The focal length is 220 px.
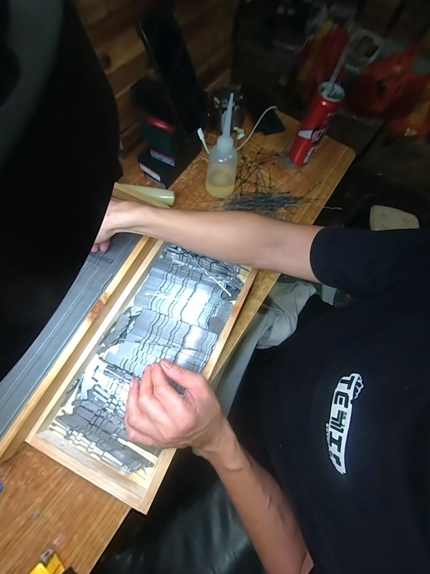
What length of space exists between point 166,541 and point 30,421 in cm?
55.4

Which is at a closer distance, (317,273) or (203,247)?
(317,273)

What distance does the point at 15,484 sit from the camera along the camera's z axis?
12.39 inches

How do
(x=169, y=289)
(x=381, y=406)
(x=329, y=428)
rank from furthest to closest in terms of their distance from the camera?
(x=169, y=289)
(x=329, y=428)
(x=381, y=406)

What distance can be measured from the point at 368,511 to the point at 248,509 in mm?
192

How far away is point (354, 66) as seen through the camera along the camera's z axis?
161.5 centimetres

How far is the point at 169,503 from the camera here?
0.616 metres

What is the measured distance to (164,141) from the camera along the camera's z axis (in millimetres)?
418

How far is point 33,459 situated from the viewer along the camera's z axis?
325 millimetres

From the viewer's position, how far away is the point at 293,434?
12.73 inches

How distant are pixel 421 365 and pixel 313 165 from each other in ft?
1.794

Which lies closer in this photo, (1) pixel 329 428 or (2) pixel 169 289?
(1) pixel 329 428

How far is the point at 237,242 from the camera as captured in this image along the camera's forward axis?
0.318 m

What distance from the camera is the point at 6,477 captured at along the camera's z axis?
0.317m

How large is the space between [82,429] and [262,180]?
1.960 ft

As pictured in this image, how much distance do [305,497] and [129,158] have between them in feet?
2.158

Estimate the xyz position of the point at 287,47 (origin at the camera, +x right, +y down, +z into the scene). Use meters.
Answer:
(0.546, -1.796, 1.677)

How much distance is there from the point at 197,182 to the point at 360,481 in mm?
552

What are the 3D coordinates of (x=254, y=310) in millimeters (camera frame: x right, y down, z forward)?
(75, 45, 422)

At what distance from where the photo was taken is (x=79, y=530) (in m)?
0.304

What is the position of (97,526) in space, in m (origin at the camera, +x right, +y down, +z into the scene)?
(-0.162, 0.329, 0.307)

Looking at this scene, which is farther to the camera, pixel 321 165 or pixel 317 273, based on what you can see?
pixel 321 165

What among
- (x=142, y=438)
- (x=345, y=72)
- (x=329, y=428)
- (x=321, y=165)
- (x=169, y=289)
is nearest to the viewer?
(x=329, y=428)
